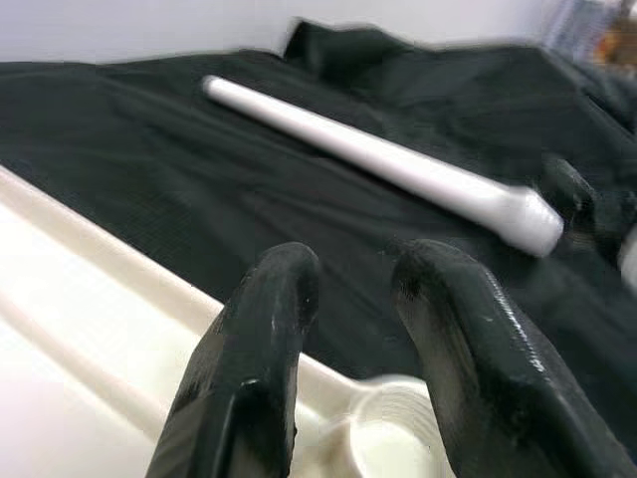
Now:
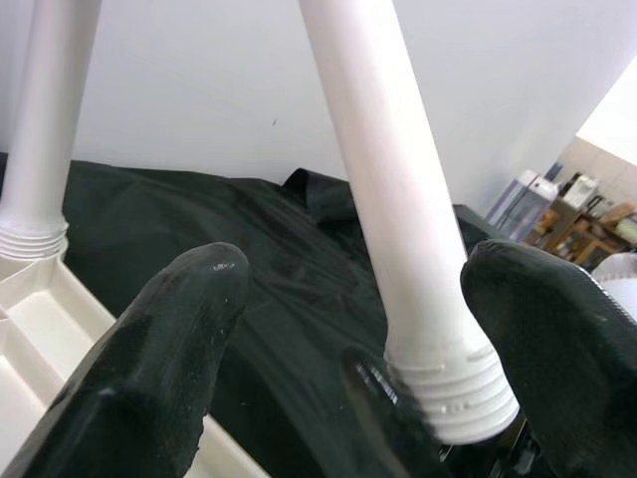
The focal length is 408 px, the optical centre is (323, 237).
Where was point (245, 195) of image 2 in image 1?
[232, 65]
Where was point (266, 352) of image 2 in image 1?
[266, 210]
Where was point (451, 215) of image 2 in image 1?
moved
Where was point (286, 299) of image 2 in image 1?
[290, 157]
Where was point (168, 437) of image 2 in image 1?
on the gripper
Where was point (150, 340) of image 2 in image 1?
on the gripper
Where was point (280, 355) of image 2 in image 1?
[285, 212]
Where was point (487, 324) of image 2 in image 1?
on the gripper
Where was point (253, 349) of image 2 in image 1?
[249, 209]
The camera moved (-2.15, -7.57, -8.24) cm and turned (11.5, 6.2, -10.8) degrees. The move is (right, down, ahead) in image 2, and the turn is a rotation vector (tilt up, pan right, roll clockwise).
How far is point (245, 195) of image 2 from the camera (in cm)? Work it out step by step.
Match in image 1: (232, 65)
Lens distortion: small
Corrected for the turn = (232, 65) rotated by (-11.5, -6.2, 10.8) degrees = (218, 134)
Disparity in y = 134 − 195 = -61 px
Pixels from centre = 134 − 237 = -103 px
Depth = (focal length × move down − pixels from centre × move ahead) / disparity = (408 × (-7.57) − (-103) × (-8.24)) / (-61) = (-3088.56 − 848.72) / (-61) = -3937.28 / (-61) = 64.5 cm
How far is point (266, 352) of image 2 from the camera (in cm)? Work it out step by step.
Match in image 1: (266, 210)
Lens distortion: small
Corrected for the turn = (266, 210) rotated by (-11.5, -6.2, 10.8) degrees = (218, 277)
Disparity in y = 277 − 352 = -75 px
Pixels from centre = 277 − 237 = 40 px
Depth = (focal length × move down − pixels from centre × move ahead) / disparity = (408 × (-7.57) − 40 × (-8.24)) / (-75) = (-3088.56 − (-329.6)) / (-75) = -2758.96 / (-75) = 36.8 cm
